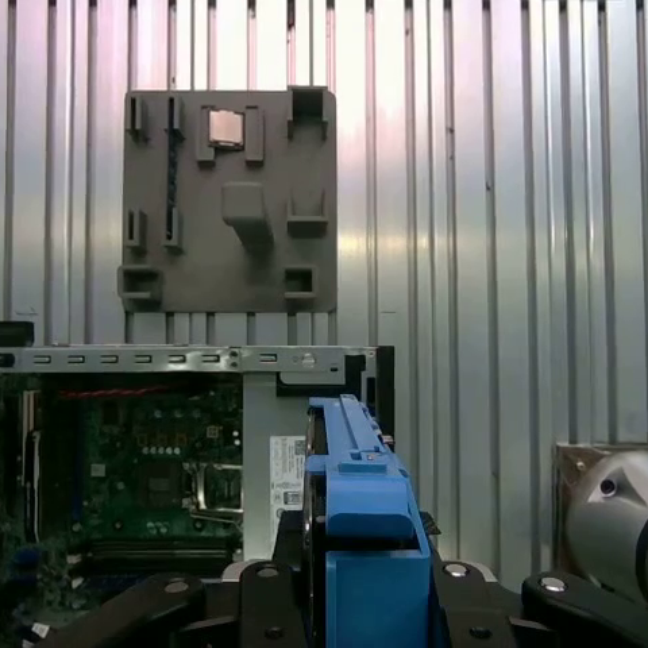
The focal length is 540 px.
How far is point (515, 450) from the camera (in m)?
0.528
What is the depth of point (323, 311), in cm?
52.6
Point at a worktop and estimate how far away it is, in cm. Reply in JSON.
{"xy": [496, 203], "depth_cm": 53.6}
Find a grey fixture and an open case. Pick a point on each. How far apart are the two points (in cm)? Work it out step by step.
Grey fixture: pixel (230, 196), depth ≈ 38.4 cm
Open case: pixel (131, 405), depth ≈ 50.4 cm
Offset across the image ≈ 20.1 cm
Depth offset = 50.4 − 38.4 = 12.0 cm
Distance = √(offset across the image² + depth offset²) = √(20.1² + 12.0²) = 23.4 cm
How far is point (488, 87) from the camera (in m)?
0.543
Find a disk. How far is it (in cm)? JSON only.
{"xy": [361, 506], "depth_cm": 11.4}
